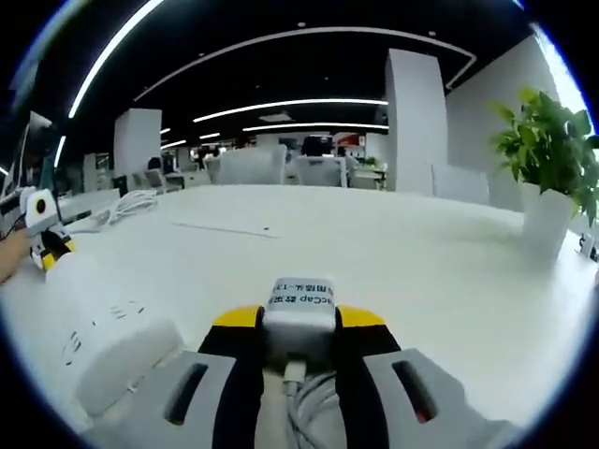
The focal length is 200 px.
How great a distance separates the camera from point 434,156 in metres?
2.012

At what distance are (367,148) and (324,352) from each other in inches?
205.89

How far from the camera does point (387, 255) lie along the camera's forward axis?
22.6 centimetres

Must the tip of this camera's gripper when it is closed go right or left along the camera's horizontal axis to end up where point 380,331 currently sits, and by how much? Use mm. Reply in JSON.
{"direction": "right", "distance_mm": 26}

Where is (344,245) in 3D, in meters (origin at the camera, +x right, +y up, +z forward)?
(0.061, -0.030, 0.256)

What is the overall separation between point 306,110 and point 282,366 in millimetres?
5352

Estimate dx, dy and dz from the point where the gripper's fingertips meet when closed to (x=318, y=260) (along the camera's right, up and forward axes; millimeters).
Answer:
(11, 13, 92)

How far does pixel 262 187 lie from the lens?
816 mm

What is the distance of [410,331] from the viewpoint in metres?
0.110

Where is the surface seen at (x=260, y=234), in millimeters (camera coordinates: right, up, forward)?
(-57, -17, 294)

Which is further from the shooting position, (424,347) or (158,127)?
(158,127)

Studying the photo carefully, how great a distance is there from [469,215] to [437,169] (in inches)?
22.05

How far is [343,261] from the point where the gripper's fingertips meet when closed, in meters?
0.098

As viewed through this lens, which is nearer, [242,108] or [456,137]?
[456,137]

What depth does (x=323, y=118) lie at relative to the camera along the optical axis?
4.497 metres

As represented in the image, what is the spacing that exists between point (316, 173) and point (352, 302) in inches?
66.13

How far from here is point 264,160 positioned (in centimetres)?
106.2

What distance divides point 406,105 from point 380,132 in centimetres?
271.7

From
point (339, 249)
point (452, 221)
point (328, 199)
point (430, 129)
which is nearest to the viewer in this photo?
point (339, 249)

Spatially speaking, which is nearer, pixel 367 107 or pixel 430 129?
pixel 430 129

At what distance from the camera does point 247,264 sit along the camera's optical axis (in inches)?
8.23

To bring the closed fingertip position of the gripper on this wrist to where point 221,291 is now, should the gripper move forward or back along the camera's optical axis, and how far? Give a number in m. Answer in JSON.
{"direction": "forward", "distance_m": 0.032}

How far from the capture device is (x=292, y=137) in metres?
4.956

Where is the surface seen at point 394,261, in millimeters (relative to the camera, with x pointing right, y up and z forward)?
(112, -45, 210)

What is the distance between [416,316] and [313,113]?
5.282 meters

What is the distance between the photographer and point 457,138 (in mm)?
2287

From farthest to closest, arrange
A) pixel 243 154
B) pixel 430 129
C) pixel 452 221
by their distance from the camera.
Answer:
pixel 430 129 > pixel 243 154 > pixel 452 221
